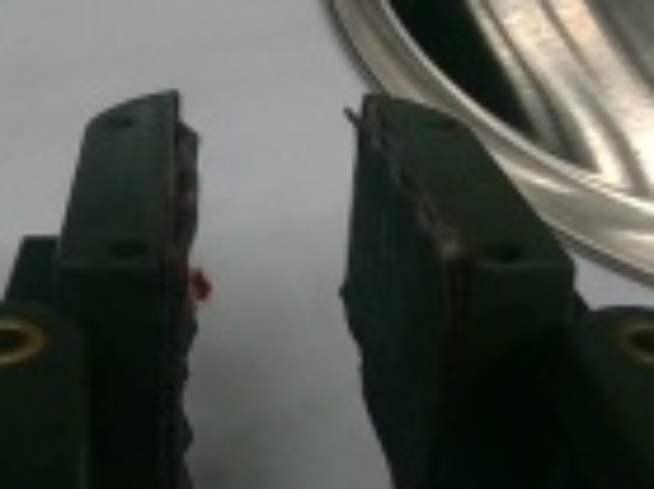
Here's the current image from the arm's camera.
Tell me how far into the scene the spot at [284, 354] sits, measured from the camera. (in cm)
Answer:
The depth is 13.3 cm.
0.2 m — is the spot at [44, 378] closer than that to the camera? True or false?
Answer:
True
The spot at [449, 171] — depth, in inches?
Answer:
The spot at [449, 171] sits about 3.3 in away.
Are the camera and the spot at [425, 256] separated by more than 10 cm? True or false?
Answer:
False
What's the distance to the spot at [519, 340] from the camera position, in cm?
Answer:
Estimated at 7.5 cm.
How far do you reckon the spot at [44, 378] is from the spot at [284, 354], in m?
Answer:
0.068 m
